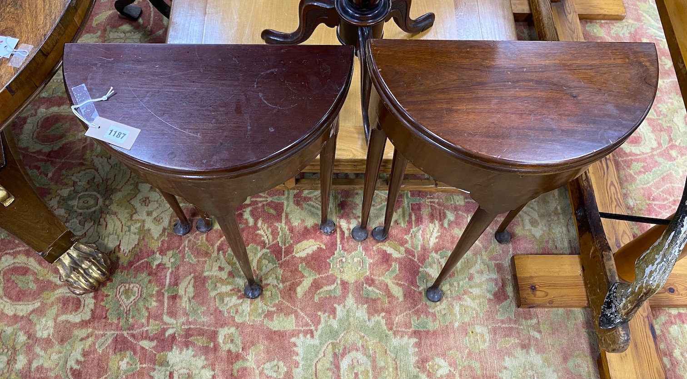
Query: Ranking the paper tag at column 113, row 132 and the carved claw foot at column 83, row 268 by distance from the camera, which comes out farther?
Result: The carved claw foot is the more distant one.
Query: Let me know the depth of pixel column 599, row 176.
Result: Close to 1.92 meters.
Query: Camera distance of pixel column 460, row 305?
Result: Estimated at 1.75 meters.
